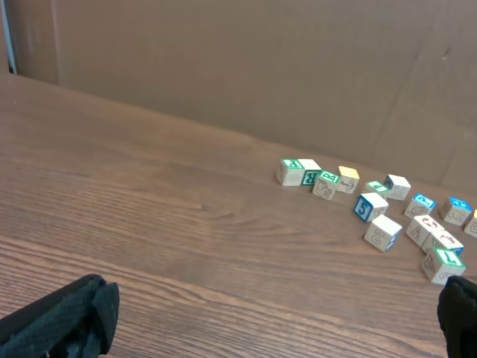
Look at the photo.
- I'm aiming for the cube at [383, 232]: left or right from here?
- right
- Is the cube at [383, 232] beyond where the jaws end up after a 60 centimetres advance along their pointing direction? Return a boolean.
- false
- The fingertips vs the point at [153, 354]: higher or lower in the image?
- higher
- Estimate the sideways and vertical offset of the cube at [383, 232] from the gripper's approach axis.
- 14.4 centimetres to the right, 16.0 centimetres down
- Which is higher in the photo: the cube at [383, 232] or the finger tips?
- the cube at [383, 232]
